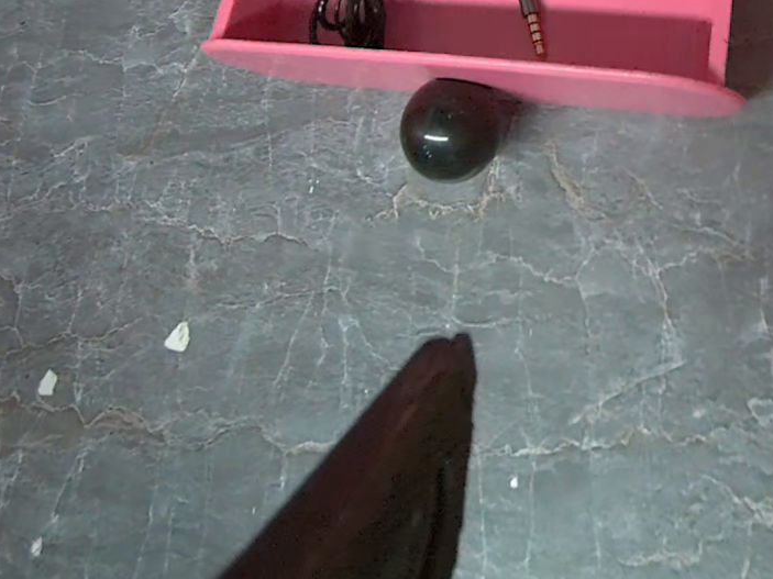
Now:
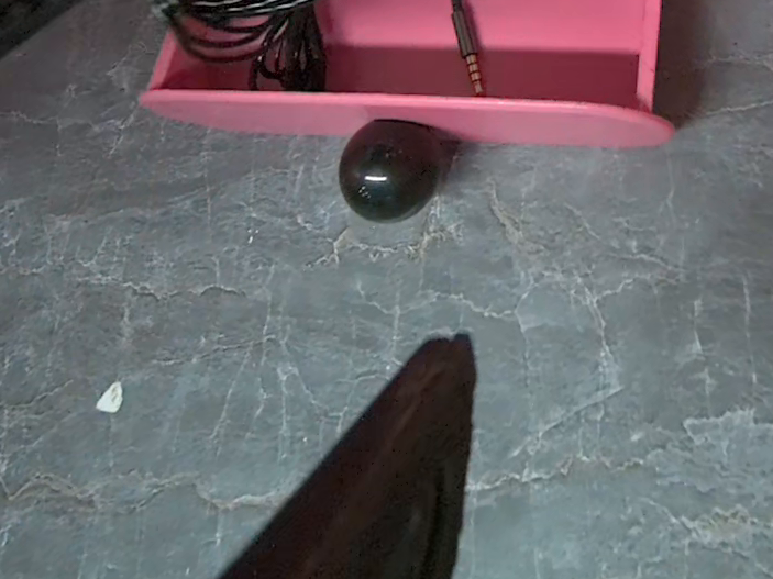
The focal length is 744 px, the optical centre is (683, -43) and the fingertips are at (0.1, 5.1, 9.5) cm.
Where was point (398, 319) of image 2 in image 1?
[457, 278]
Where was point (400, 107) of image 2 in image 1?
[460, 67]
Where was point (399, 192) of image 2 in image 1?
[459, 153]
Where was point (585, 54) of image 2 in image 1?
[652, 18]
